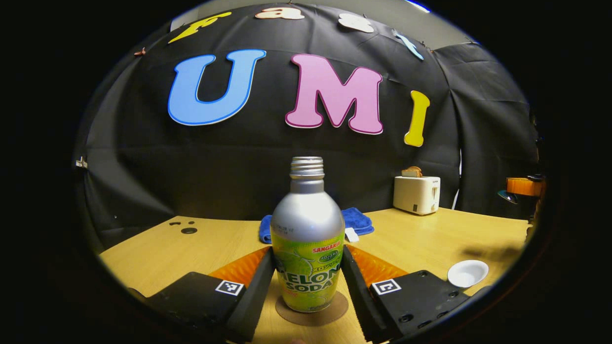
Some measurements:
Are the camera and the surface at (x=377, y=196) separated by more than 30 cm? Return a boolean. True
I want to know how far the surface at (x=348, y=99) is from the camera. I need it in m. 0.443 m.
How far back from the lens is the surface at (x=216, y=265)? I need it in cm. 21.0 cm.
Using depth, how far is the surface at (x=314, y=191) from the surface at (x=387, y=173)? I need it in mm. 517 mm.
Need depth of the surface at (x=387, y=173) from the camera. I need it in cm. 52.8 cm.
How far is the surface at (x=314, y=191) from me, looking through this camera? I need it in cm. 10.4 cm.
